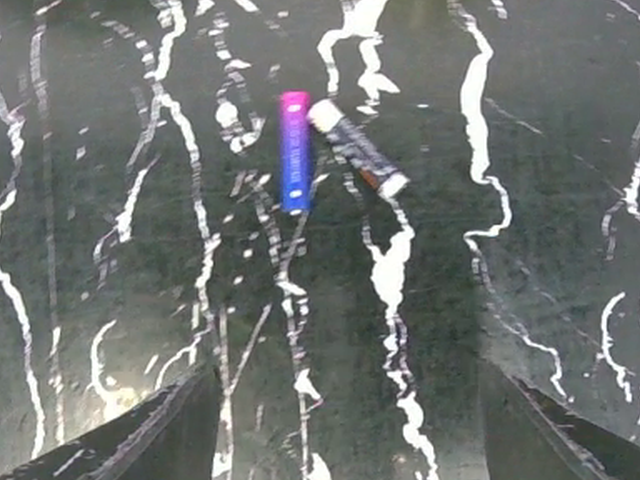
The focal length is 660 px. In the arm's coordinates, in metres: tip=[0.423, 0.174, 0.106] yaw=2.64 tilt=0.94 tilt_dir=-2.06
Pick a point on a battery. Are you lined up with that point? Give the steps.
Battery: at (295, 159)
Going straight down, the gripper lands at: (360, 369)
Error right in the image ~ -0.022 m
Error up in the image ~ 0.076 m
Image right, in the arm's axes = (cos(yaw), sin(yaw)) = (cos(2.64), sin(2.64)) = (-0.877, 0.481)
Image up, in the arm's axes = (-sin(yaw), cos(yaw)) = (-0.481, -0.877)
Move = error right * image right + error up * image up = -0.022 * (-0.877, 0.481) + 0.076 * (-0.481, -0.877) = (-0.017, -0.077) m
Target = tip + move = (0.423, 0.174) + (-0.017, -0.077) = (0.406, 0.097) m
Length of the move = sqrt((-0.017)**2 + (-0.077)**2) = 0.079 m
Lined up (within 0.02 m)? 0.079 >= 0.02, so no
